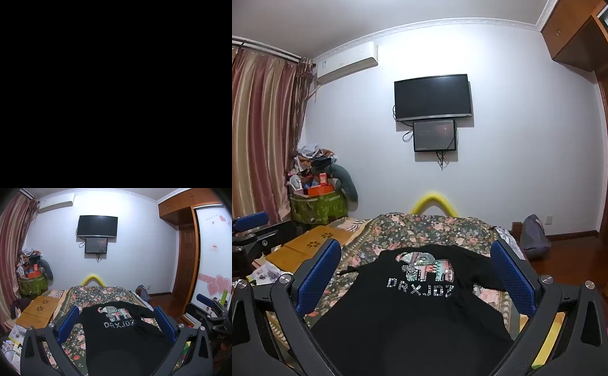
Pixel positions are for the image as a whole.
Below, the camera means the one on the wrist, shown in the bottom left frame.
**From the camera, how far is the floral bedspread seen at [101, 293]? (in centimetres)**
Its depth is about 95.9 cm.

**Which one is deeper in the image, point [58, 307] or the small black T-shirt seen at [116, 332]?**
Point [58, 307] lies farther out.

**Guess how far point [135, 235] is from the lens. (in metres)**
1.645 m or so.

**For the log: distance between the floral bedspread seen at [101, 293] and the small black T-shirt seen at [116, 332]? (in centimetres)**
I'd say 61.6 cm.

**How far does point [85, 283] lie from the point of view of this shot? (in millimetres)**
Roughly 1674 mm.

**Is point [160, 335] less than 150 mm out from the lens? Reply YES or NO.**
NO

